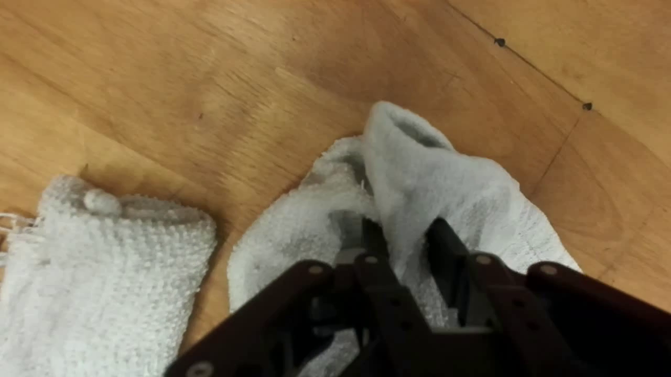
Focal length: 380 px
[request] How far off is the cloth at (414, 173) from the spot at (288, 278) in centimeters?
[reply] 7.6
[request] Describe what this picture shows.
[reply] A dark gripper is at a crumpled whitish cloth on a wooden surface, with another white cloth lying to the left.
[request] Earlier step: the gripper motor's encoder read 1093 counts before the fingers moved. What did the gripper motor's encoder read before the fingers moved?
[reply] It read 1093 counts.
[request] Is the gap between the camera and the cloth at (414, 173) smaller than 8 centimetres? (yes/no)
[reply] no
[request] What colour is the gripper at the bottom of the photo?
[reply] The gripper is black.
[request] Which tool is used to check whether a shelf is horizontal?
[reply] A spirit level
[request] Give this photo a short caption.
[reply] Gripper handling cloth on wood
